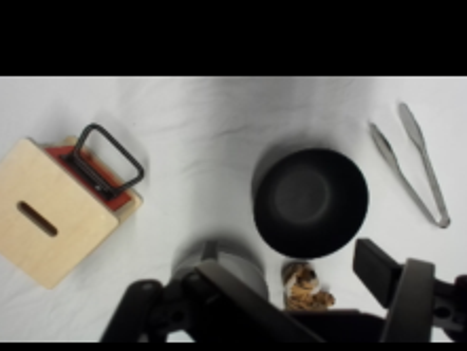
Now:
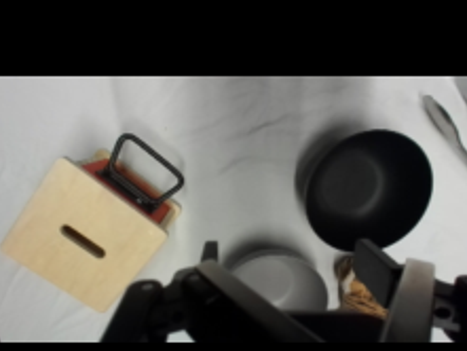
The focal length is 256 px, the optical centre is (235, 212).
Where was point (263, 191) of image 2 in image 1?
[220, 193]
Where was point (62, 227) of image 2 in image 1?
[18, 203]
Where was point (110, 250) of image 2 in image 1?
[63, 230]
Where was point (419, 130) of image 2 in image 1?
[365, 154]
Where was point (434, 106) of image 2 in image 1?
[377, 134]
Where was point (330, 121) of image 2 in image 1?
[286, 136]
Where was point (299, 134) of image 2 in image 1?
[257, 144]
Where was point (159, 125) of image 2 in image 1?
[128, 120]
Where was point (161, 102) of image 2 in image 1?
[132, 99]
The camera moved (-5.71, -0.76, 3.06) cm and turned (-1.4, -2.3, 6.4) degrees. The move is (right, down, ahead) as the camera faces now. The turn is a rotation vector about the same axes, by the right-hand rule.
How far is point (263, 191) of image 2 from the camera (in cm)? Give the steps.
Match in image 1: (220, 193)
Lens distortion: small
With the camera's turn undone = (220, 193) rotated by (1.4, 2.3, -6.4) degrees = (228, 188)
Shift in x = 228 − 263 = -35 px
Pixels from centre = 228 − 235 = -7 px
Depth = (focal length × move right − pixels from centre × move ahead) ÷ shift = (256 × (-5.71) − (-7) × 3.06) ÷ (-35) = (-1461.76 − (-21.42)) ÷ (-35) = -1440.34 ÷ (-35) = 41.2 cm
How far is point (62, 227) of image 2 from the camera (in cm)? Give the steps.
Match in image 1: (18, 203)
Lens distortion: small
With the camera's turn undone = (18, 203) rotated by (1.4, 2.3, -6.4) degrees = (35, 220)
Shift in x = 35 − 62 = -27 px
Pixels from centre = 35 − 235 = -200 px
Depth = (focal length × move right − pixels from centre × move ahead) ÷ shift = (256 × (-5.71) − (-200) × 3.06) ÷ (-27) = (-1461.76 − (-612)) ÷ (-27) = -849.76 ÷ (-27) = 31.5 cm
